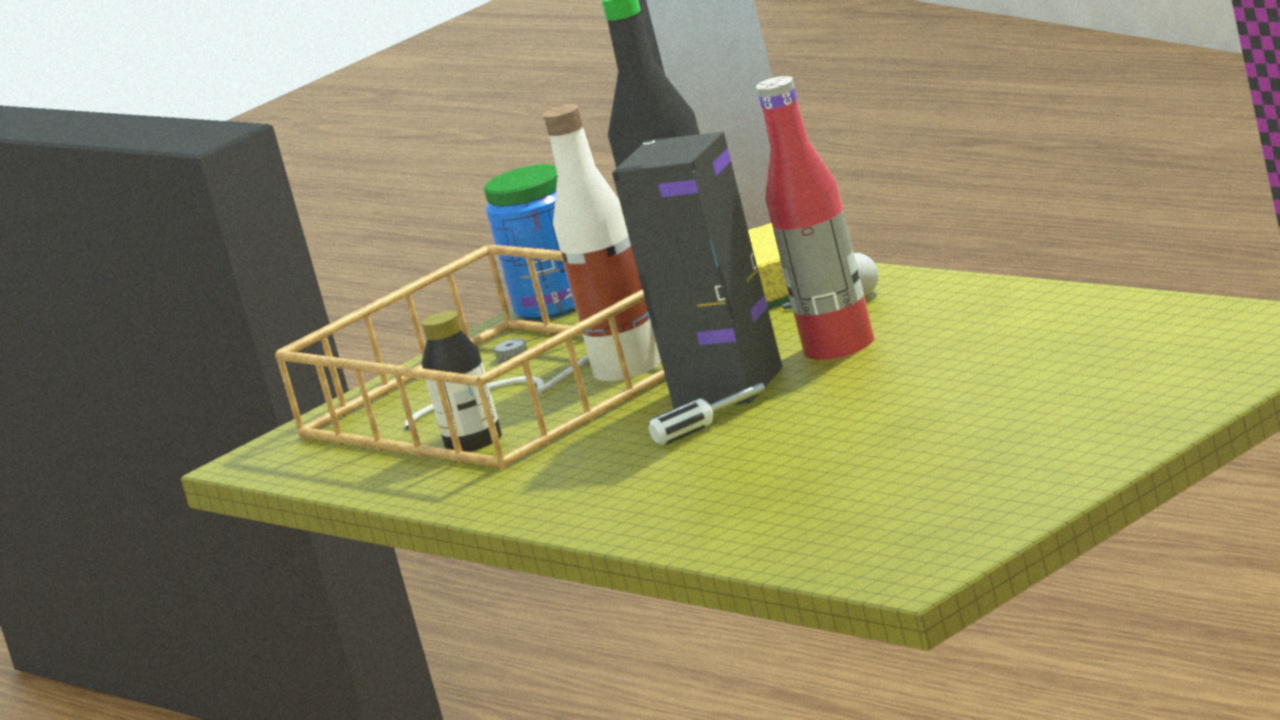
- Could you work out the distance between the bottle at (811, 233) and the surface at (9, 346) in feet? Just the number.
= 7.9
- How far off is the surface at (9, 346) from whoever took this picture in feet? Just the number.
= 18.2
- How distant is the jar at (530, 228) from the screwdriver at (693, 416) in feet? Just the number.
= 1.4
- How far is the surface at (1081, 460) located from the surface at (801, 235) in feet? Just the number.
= 1.3
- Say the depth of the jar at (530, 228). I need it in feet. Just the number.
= 12.0
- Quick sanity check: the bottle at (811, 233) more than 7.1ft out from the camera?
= Yes
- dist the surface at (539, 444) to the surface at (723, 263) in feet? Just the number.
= 0.7
